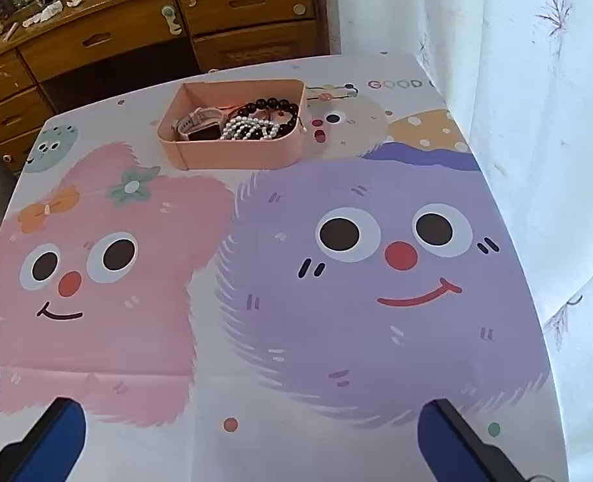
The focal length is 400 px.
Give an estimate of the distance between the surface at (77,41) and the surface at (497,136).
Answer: About 1044 millimeters apart.
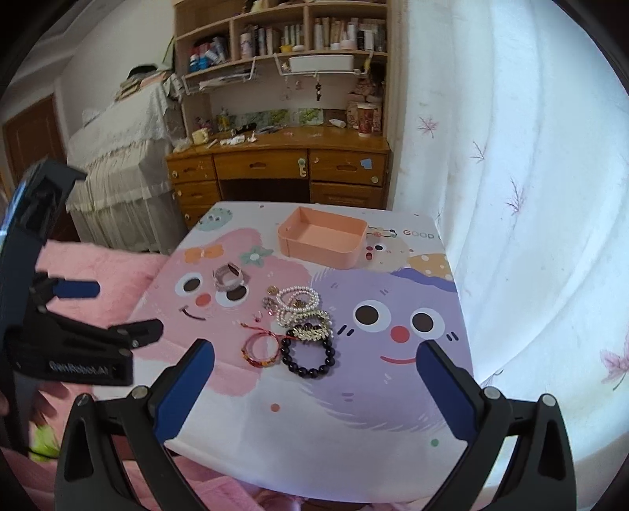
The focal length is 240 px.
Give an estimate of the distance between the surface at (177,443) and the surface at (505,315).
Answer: About 499 millimeters apart.
